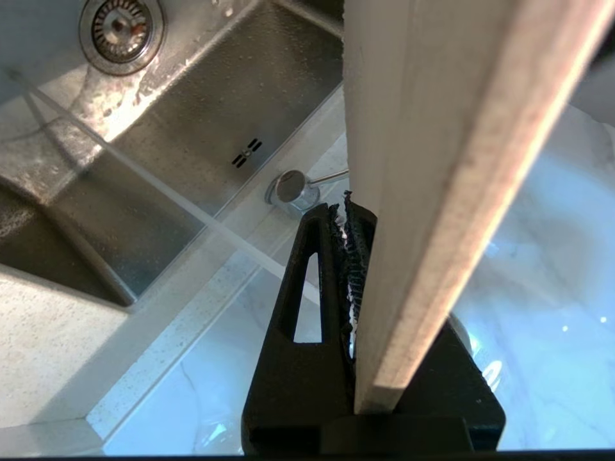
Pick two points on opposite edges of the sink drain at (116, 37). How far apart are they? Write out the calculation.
True size ≈ 10.4 cm
Edge pixels: (80, 37), (161, 37)
Apparent size = 161 − 80 = 81 px
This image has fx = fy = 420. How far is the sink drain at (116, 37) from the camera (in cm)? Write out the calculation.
Distance from the camera = focal length × true size ÷ apparent size = 420 × 10.4 ÷ 81 = 53.9 cm
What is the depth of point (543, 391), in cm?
52.3
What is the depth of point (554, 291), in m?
0.565
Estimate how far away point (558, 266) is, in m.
0.577
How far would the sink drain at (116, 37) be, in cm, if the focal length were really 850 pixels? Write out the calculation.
Distance from the camera = focal length × true size ÷ apparent size = 850 × 10.4 ÷ 81 = 109.1 cm
